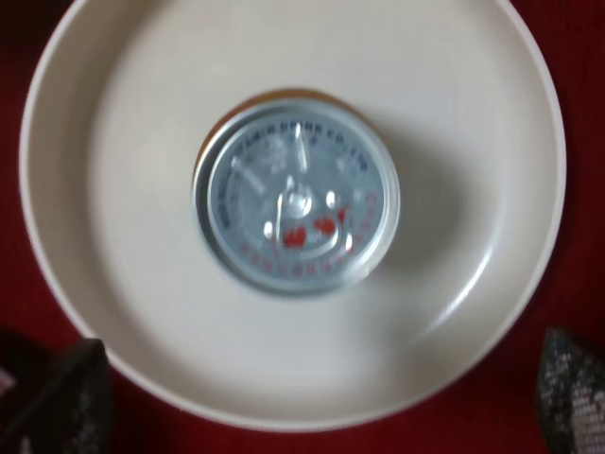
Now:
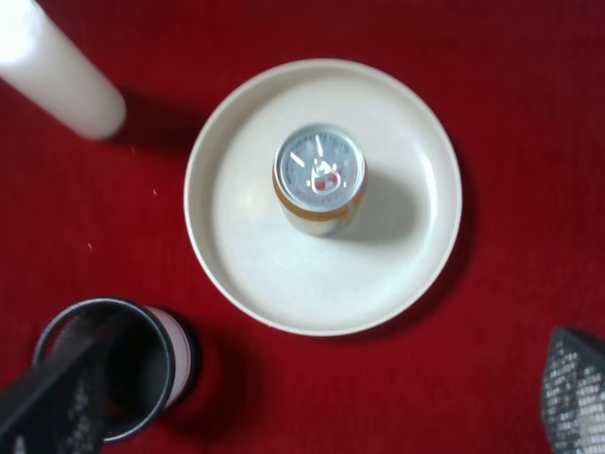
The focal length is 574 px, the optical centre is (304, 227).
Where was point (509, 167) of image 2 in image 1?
out of view
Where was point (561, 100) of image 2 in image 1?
out of view
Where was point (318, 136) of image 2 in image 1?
[300, 127]
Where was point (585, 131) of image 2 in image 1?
out of view
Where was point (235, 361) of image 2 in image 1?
[130, 421]
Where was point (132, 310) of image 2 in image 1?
out of view
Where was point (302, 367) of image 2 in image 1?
[237, 437]
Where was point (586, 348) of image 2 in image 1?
on the gripper
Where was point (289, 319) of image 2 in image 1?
[221, 381]
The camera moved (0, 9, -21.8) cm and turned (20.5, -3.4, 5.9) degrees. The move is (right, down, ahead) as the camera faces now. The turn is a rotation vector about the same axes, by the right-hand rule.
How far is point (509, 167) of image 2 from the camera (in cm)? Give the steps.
Match in image 1: out of view, so can't triangulate
Depth ≈ 46.9 cm
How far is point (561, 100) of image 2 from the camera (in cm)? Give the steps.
Match in image 1: out of view, so can't triangulate
Depth ≈ 47.6 cm
